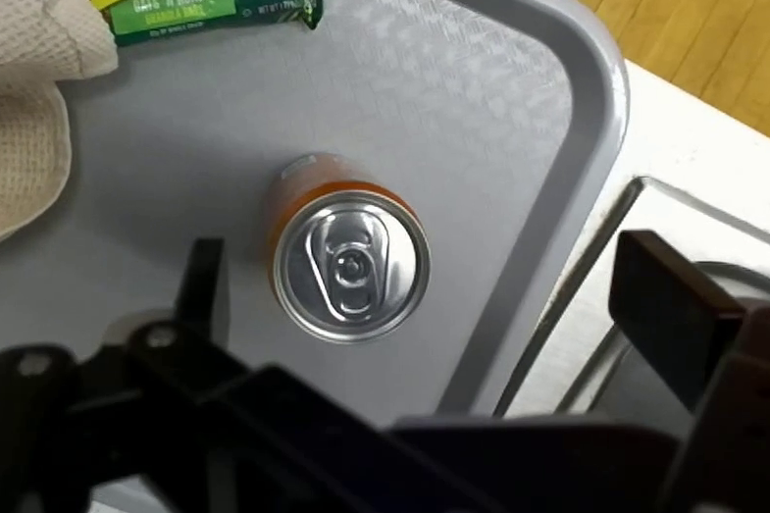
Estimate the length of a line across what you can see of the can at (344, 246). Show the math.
Actual span ≈ 5.4 cm
Opposite edges: (268, 250), (426, 243)
Apparent span = √((426 - 268)² + (250 - 243)²) = 158 px
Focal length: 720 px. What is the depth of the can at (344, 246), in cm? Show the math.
Depth = focal length × actual span / apparent span = 720 × 5.4 / 158 = 24.6 cm
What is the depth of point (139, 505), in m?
0.347
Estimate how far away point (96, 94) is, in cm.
33.2
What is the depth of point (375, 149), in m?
0.340
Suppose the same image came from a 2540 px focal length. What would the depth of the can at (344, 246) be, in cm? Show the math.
Depth = focal length × actual span / apparent span = 2540 × 5.4 / 158 = 86.8 cm
